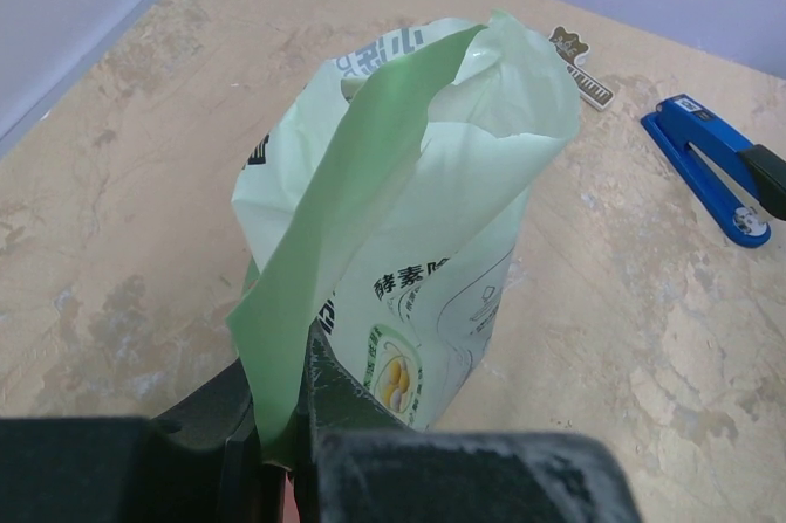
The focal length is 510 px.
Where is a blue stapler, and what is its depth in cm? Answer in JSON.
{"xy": [684, 128], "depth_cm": 45.5}
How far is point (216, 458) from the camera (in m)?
0.04
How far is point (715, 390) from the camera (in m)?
0.39
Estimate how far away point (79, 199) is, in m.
0.45
